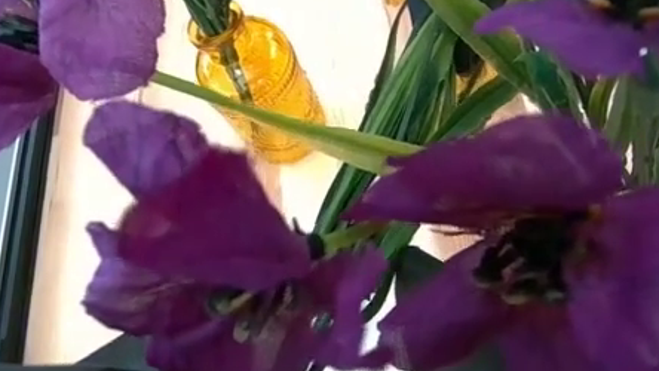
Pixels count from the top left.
> If rows were numbered upward starting from the bottom edge, which of the purple blossom @ (x=579, y=287) or the amber vase @ (x=253, y=40) would be in a higher-numbered row?
The amber vase.
> After turning the image a quarter turn clockwise, would the amber vase @ (x=253, y=40) sit below or above the purple blossom @ (x=579, y=287)?
Above.
> A helper must lay a rope straight from the camera to one object. Which requires the longest rope, the purple blossom @ (x=579, y=287) or the amber vase @ (x=253, y=40)?
The amber vase.
